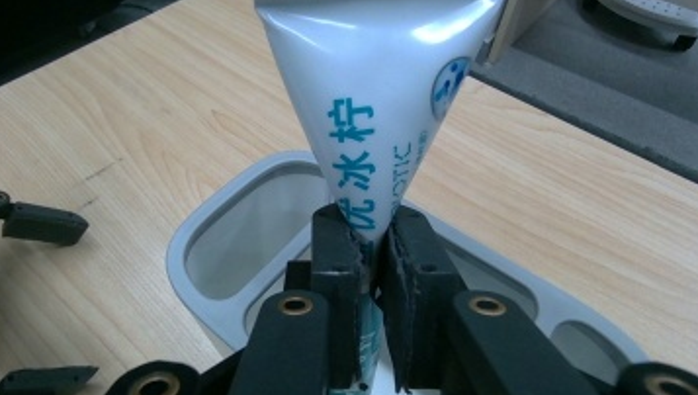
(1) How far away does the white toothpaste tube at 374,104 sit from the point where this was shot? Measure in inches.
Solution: It's roughly 2.9 inches from the lens.
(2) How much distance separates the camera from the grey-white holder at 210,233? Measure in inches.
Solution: I'd estimate 6.1 inches.
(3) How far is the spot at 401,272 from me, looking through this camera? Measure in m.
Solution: It's roughly 0.084 meters from the lens.
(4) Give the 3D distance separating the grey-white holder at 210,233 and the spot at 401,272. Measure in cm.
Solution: Best guess: 9.4 centimeters.
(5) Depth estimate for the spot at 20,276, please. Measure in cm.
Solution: About 24.8 centimeters.
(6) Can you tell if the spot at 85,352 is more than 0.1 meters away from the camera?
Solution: yes
